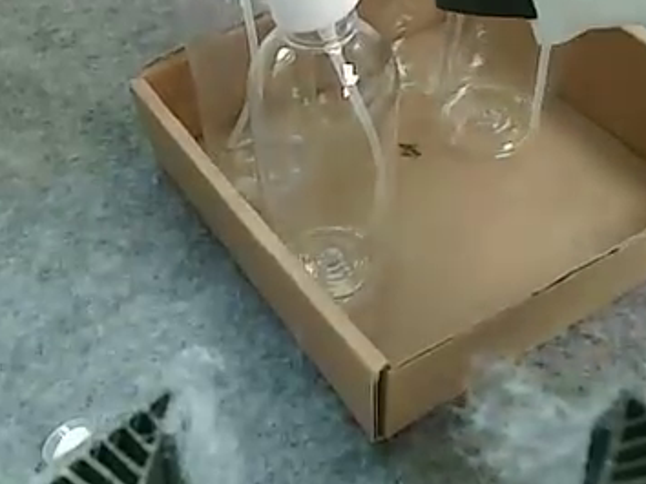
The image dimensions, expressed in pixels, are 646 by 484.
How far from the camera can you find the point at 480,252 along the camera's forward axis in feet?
0.95

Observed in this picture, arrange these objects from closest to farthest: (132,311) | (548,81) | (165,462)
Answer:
(165,462)
(132,311)
(548,81)

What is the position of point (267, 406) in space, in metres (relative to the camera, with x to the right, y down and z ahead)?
(-0.017, 0.052, 0.258)

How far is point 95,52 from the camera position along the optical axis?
374mm

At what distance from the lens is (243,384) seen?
263 millimetres

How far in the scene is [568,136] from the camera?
1.055ft

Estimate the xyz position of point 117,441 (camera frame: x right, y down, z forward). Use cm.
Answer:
(-3.0, 2.9, 11.6)

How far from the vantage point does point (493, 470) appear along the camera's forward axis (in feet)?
0.80

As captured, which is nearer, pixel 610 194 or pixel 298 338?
pixel 298 338

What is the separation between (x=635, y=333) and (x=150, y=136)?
18.0cm

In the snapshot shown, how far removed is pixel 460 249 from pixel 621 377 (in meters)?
0.07

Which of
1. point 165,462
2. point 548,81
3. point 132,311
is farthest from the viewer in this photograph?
point 548,81

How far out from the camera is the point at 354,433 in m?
0.25

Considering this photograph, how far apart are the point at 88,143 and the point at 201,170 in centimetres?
9.1

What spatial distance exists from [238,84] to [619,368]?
0.15 meters

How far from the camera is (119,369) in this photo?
0.27 meters

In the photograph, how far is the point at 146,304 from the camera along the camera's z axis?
284 millimetres

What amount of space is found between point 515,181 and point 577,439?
0.10 m

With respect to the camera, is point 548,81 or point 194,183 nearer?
point 194,183

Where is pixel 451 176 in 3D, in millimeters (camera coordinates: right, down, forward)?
(47, -24, 312)

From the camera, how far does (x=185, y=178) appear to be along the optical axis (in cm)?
29.4

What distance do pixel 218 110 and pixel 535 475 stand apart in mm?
156

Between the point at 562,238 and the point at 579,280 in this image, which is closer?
the point at 579,280
